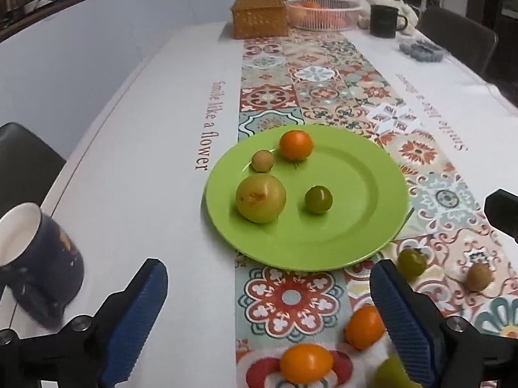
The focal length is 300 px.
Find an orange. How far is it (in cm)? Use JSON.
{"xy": [295, 145], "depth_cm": 34.8}
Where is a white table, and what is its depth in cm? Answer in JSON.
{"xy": [154, 164], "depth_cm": 40.3}
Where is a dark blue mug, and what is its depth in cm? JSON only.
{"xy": [37, 259], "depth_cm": 20.3}
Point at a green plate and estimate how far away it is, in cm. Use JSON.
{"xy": [361, 188], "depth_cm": 33.3}
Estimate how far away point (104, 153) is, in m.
0.436
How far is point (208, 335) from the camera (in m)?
0.228
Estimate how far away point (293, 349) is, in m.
0.192
